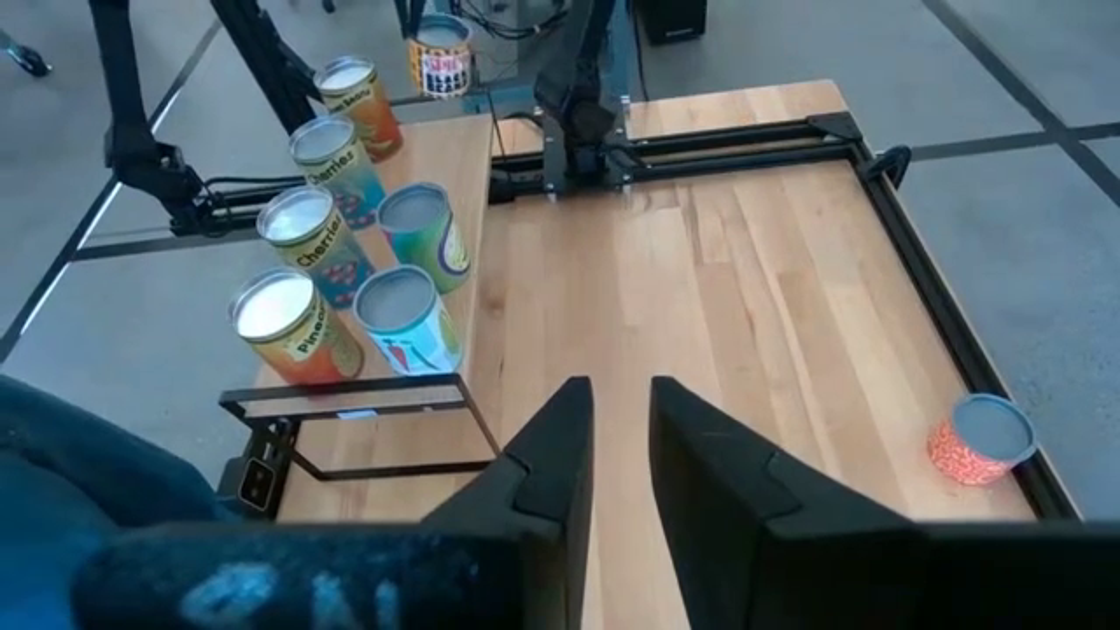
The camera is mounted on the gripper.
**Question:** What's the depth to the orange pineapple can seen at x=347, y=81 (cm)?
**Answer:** Roughly 61 centimeters.

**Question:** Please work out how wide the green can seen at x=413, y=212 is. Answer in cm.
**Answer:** It measures about 6 centimeters.

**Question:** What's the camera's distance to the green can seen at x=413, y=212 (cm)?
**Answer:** Depth: 49 centimeters.

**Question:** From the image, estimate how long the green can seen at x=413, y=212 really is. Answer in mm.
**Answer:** That's around 100 millimeters.

